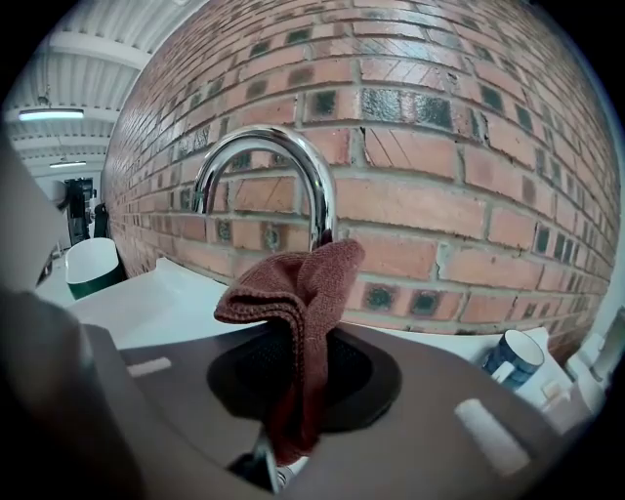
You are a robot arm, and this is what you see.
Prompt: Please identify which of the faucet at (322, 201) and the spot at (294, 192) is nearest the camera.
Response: The faucet at (322, 201)

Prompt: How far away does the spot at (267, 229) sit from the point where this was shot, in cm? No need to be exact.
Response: 21 cm

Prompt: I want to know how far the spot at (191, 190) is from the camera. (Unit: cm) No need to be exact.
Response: 24 cm

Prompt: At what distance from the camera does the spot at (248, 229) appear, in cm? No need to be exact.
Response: 22 cm

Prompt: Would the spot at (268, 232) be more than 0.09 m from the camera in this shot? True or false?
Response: True

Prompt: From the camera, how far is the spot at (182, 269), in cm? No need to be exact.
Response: 31 cm

